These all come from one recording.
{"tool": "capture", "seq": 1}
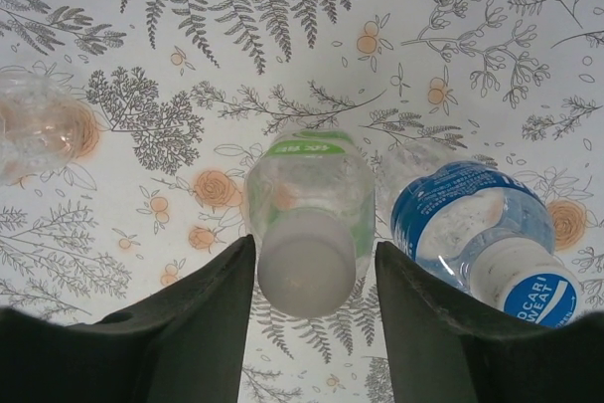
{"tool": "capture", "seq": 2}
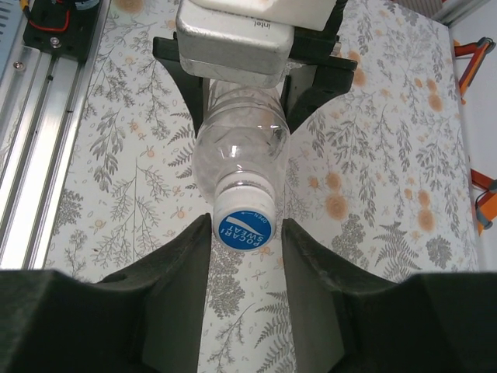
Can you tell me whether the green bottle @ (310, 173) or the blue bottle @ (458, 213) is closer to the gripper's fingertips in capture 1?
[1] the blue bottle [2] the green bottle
2
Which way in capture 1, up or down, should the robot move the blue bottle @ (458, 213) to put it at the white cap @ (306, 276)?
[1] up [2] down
2
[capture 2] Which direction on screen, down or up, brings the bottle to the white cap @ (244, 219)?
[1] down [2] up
1
